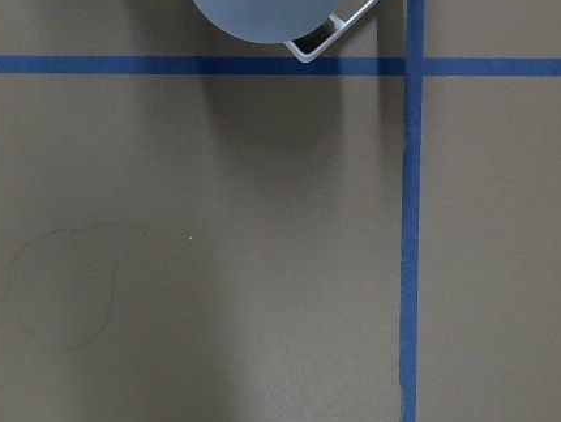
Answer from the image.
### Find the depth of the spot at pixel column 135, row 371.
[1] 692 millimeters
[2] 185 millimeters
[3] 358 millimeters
3

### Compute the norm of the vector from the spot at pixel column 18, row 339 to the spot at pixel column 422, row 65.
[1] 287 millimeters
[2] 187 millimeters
1

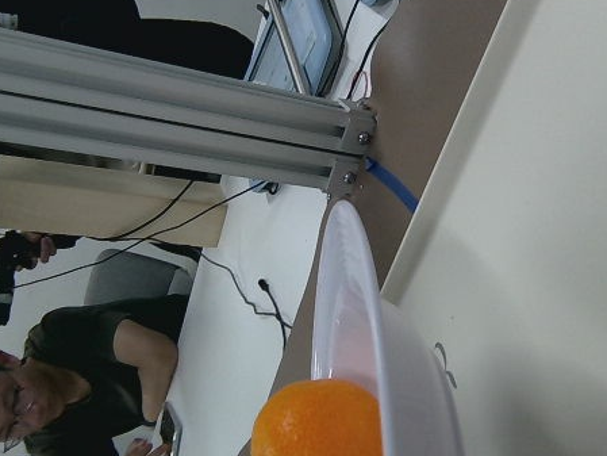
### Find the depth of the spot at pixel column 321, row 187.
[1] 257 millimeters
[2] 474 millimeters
2

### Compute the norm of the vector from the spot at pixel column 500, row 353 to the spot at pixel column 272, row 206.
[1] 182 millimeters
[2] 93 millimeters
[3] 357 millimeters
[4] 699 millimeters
4

